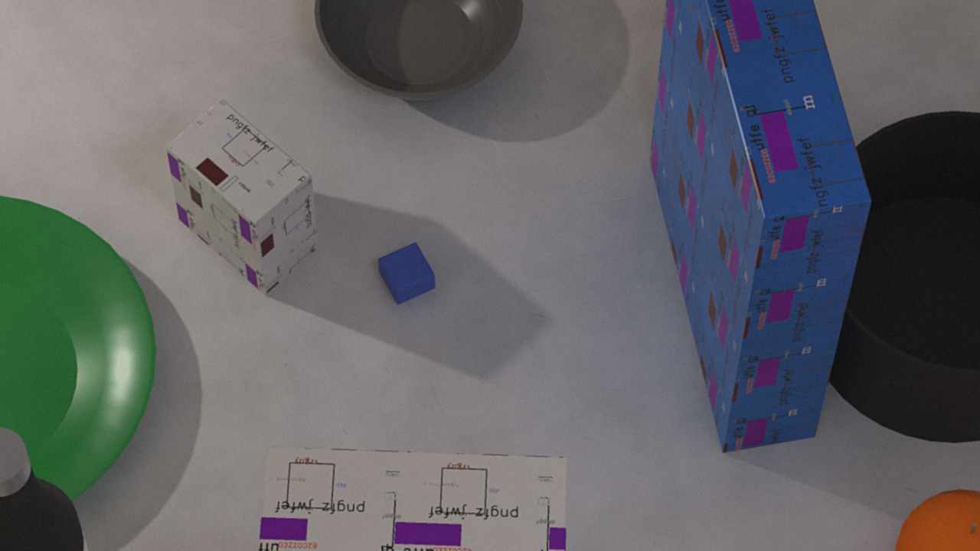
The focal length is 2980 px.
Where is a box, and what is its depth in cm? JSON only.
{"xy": [243, 196], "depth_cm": 170.1}
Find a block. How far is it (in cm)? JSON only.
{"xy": [406, 273], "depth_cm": 175.5}
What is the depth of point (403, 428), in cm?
172.9
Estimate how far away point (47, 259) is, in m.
1.767
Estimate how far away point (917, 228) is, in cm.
178.9
